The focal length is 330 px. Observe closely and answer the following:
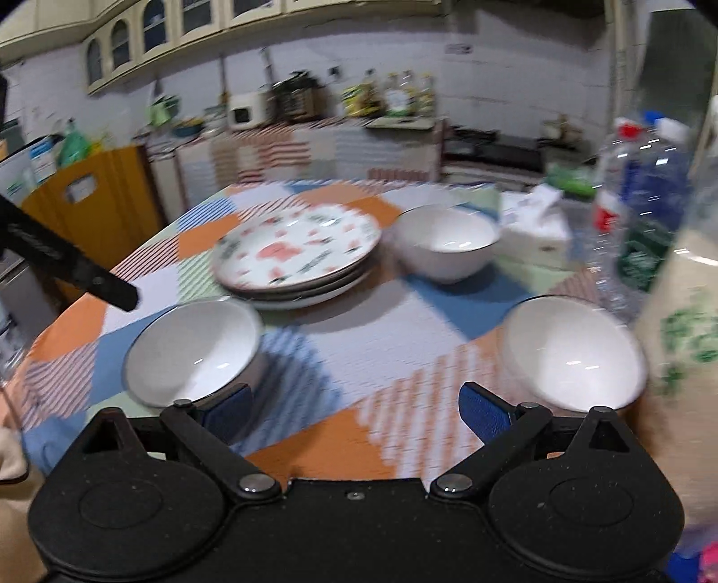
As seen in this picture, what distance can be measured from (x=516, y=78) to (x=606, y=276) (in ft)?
5.134

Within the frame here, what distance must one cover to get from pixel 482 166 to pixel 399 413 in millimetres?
1307

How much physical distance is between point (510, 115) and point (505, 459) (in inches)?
72.02

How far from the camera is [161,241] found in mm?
545

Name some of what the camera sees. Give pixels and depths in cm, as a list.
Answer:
- small ribbed bowl [573, 351]: 24.3 cm

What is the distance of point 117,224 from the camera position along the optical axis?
2.103 ft

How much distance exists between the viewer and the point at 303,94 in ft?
4.514

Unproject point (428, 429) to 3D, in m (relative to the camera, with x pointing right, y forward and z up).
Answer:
(0.055, 0.237, -0.089)

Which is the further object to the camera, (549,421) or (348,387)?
(348,387)

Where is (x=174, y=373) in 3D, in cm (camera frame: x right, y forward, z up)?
(-16.3, 26.8, -5.6)

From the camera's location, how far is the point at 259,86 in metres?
1.565

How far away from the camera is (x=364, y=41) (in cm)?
130.9

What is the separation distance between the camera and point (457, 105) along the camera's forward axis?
55.89 inches

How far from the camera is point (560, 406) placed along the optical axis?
0.568 ft

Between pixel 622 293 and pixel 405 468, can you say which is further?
pixel 622 293

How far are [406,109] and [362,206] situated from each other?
3.953 feet

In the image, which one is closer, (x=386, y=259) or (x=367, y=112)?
(x=386, y=259)

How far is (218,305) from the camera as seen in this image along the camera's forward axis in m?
0.281
